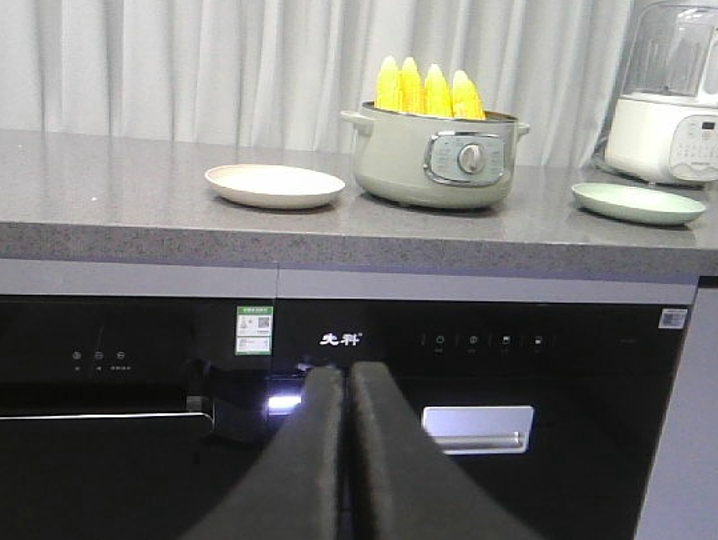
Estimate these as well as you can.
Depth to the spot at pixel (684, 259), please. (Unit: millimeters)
900 mm.
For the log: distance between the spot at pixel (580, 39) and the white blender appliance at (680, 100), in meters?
0.243 m.
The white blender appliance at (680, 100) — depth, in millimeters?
1328 mm.
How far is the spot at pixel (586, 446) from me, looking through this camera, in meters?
0.994 m.
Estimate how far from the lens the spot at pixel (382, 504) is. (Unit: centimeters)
7.7 cm.
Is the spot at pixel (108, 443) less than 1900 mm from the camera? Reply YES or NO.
YES.
